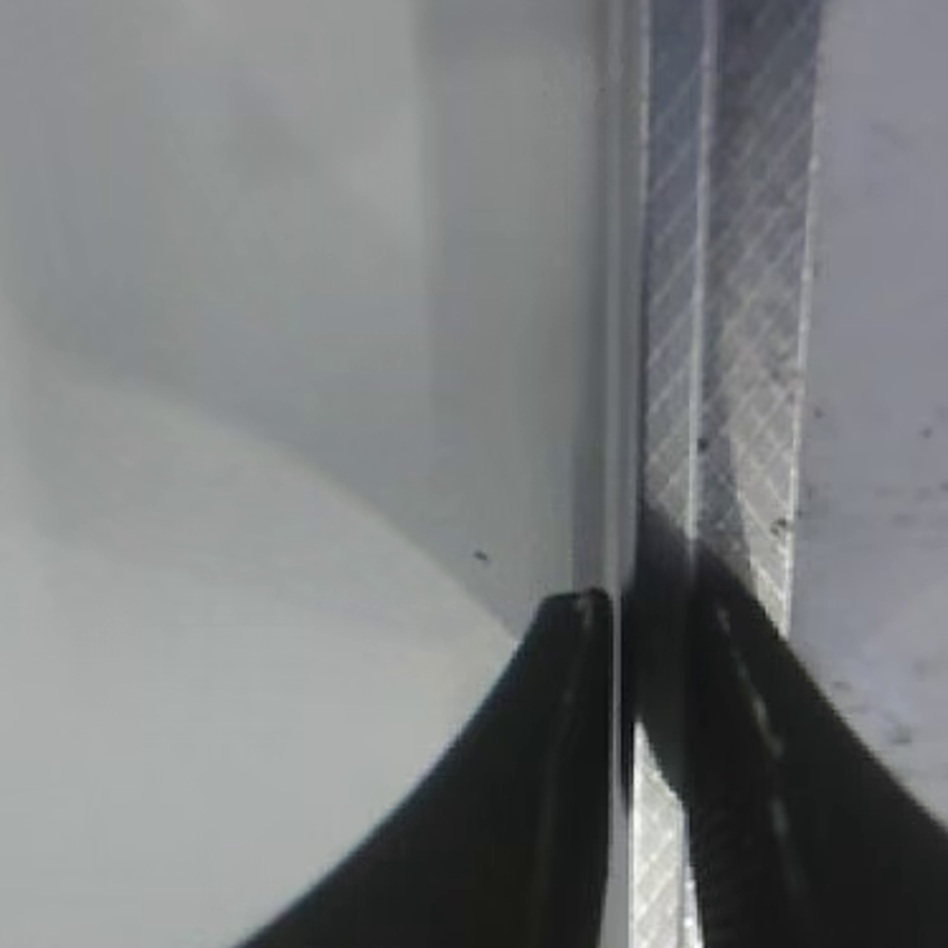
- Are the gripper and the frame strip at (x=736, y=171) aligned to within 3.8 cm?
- No
